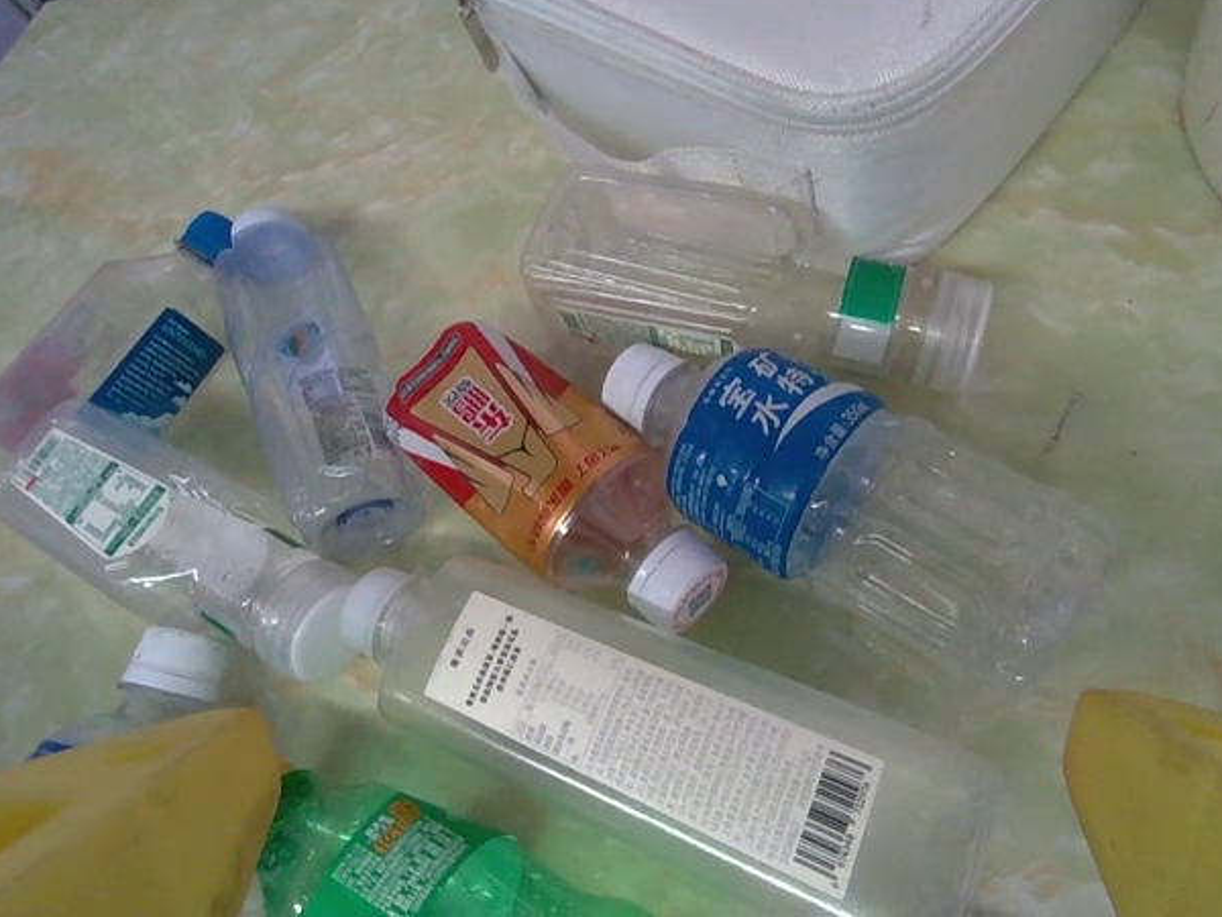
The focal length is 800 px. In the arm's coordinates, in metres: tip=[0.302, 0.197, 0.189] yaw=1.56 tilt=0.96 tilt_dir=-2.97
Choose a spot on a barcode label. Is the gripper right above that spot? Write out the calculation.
Barcode label: pixel (844, 789)
Going straight down, the gripper lands at: (794, 804)
Gap right in the image ≈ 0.012 m
Gap up in the image ≈ 0.002 m
Image right, in the arm's axes = (cos(yaw), sin(yaw)) = (cos(1.56), sin(1.56)) = (0.011, 1.000)
Image up, in the arm's axes = (-sin(yaw), cos(yaw)) = (-1.000, 0.011)
Move = gap right * image right + gap up * image up = 0.012 * (0.011, 1.000) + 0.002 * (-1.000, 0.011) = (-0.002, 0.012) m
Goal = tip + move = (0.302, 0.197) + (-0.002, 0.012) = (0.300, 0.209) m
Distance to move = sqrt((-0.002)^2 + 0.012^2) = 0.012 m
Lined up (within 0.02 m)? 0.012 < 0.02, so yes
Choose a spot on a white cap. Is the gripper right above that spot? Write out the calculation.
White cap: pixel (677, 581)
Going straight down, the gripper lands at: (794, 804)
Gap right in the image ≈ -0.032 m
Gap up in the image ≈ 0.063 m
Image right, in the arm's axes = (cos(yaw), sin(yaw)) = (cos(1.56), sin(1.56)) = (0.011, 1.000)
Image up, in the arm's axes = (-sin(yaw), cos(yaw)) = (-1.000, 0.011)
Move = gap right * image right + gap up * image up = -0.032 * (0.011, 1.000) + 0.063 * (-1.000, 0.011) = (-0.063, -0.031) m
Goal = tip + move = (0.302, 0.197) + (-0.063, -0.031) = (0.239, 0.166) m
Distance to move = sqrt((-0.063)^2 + (-0.031)^2) = 0.070 m
Lined up (within 0.02 m)? 0.070 >= 0.02, so no
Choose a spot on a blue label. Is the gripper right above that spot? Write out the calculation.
Blue label: pixel (766, 426)
Going straight down, the gripper lands at: (794, 804)
Gap right in the image ≈ 0.002 m
Gap up in the image ≈ 0.100 m
Image right, in the arm's axes = (cos(yaw), sin(yaw)) = (cos(1.56), sin(1.56)) = (0.011, 1.000)
Image up, in the arm's axes = (-sin(yaw), cos(yaw)) = (-1.000, 0.011)
Move = gap right * image right + gap up * image up = 0.002 * (0.011, 1.000) + 0.100 * (-1.000, 0.011) = (-0.100, 0.003) m
Goal = tip + move = (0.302, 0.197) + (-0.100, 0.003) = (0.202, 0.200) m
Distance to move = sqrt((-0.100)^2 + 0.003^2) = 0.100 m
Lined up (within 0.02 m)? 0.100 >= 0.02, so no
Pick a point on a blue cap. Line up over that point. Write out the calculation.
Blue cap: pixel (206, 239)
Going straight down, the gripper lands at: (794, 804)
Gap right in the image ≈ -0.258 m
Gap up in the image ≈ 0.253 m
Image right, in the arm's axes = (cos(yaw), sin(yaw)) = (cos(1.56), sin(1.56)) = (0.011, 1.000)
Image up, in the arm's axes = (-sin(yaw), cos(yaw)) = (-1.000, 0.011)
Move = gap right * image right + gap up * image up = -0.258 * (0.011, 1.000) + 0.253 * (-1.000, 0.011) = (-0.256, -0.255) m
Goal = tip + move = (0.302, 0.197) + (-0.256, -0.255) = (0.046, -0.058) m
Distance to move = sqrt((-0.256)^2 + (-0.255)^2) = 0.361 m
Already lined up (within 0.02 m)? 0.361 >= 0.02, so no
